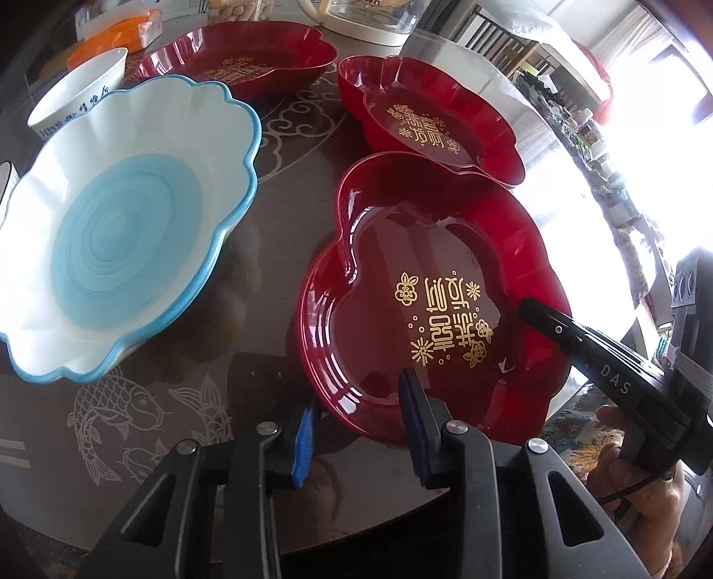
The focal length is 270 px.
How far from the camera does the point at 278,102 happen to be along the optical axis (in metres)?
0.17

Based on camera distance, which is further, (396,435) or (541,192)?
(541,192)

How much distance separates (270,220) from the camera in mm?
148

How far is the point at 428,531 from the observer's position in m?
0.13

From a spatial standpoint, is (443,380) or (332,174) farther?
(332,174)

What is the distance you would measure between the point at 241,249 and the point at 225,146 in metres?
0.06

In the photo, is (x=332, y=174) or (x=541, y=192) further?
(x=541, y=192)

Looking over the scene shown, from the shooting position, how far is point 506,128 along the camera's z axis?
0.20 meters

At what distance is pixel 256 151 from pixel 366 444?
5.99 inches

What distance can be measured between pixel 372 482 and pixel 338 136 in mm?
233

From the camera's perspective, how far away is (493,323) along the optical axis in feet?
0.54

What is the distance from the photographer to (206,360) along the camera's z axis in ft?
0.39

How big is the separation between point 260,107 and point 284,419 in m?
0.22

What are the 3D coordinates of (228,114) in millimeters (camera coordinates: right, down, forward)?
(-67, -97, 102)

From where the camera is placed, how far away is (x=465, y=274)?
16.8 centimetres

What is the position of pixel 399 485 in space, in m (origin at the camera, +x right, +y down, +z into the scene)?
(0.022, 0.103, 0.132)

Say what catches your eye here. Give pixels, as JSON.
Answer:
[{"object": "small white bowl", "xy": [75, 103]}, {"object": "orange tissue pack", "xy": [116, 35]}, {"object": "blue-and-white scalloped bowl", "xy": [116, 222]}]

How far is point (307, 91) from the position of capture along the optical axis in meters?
0.19
